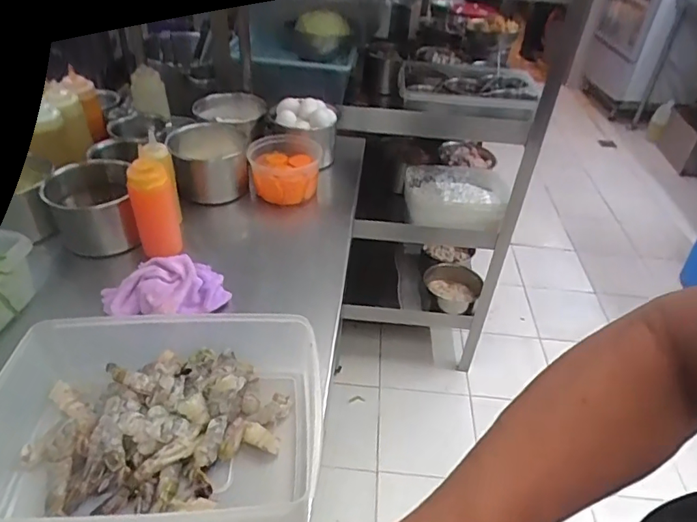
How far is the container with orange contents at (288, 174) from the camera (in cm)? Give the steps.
Edge pixels: (246, 157), (322, 157)
Actual span ≈ 15.1 cm
Apparent span = 322 - 246 = 76 px
Focal length ≈ 520 px
Depth = focal length · actual span / apparent span = 520 · 15.1 / 76 = 103.3 cm
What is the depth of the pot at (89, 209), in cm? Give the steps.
Edge pixels: (40, 197), (129, 197)
Actual span ≈ 14.9 cm
Apparent span = 129 - 40 = 89 px
Depth = focal length · actual span / apparent span = 520 · 14.9 / 89 = 87.1 cm
